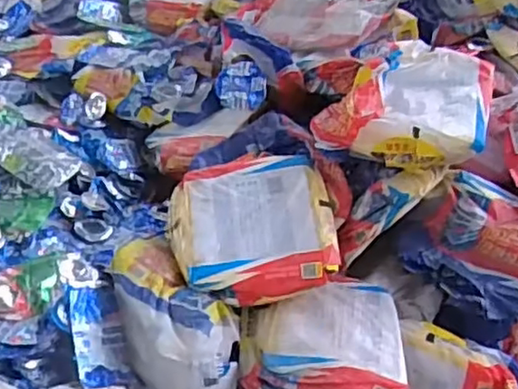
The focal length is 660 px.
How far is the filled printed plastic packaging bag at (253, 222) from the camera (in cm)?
105.2
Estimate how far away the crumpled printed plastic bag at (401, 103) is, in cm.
111.2
